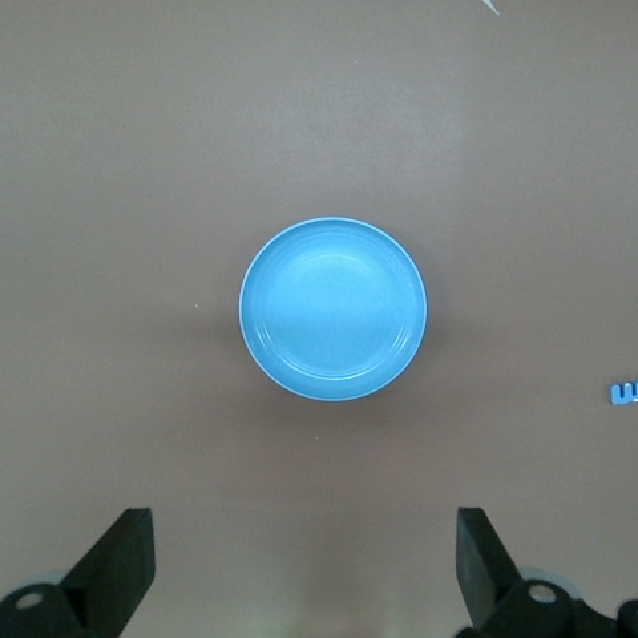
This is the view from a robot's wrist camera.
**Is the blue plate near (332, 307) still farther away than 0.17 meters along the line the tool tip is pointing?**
Yes

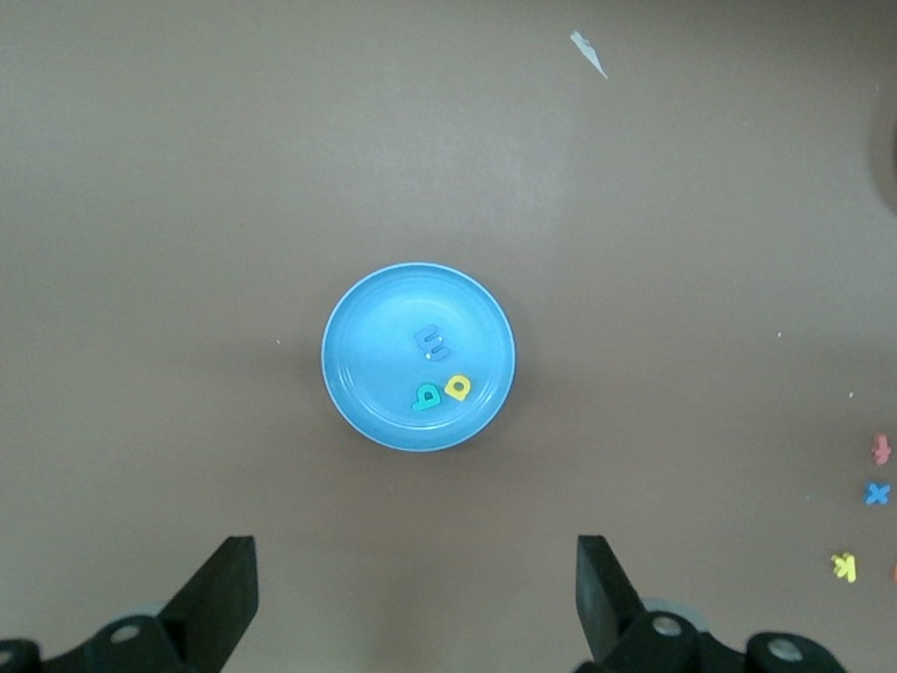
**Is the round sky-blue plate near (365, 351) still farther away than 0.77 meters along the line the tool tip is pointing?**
No

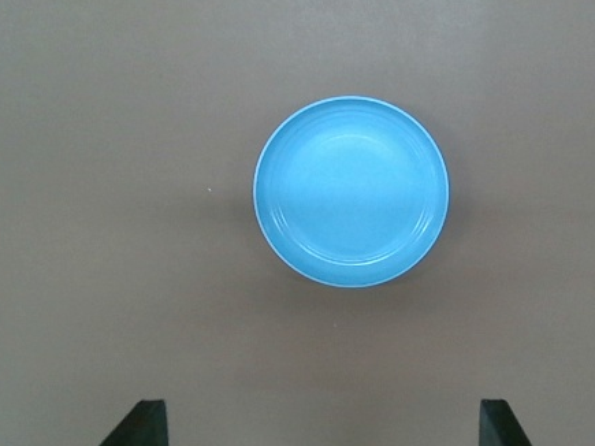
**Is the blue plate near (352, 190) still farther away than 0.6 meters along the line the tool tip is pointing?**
No

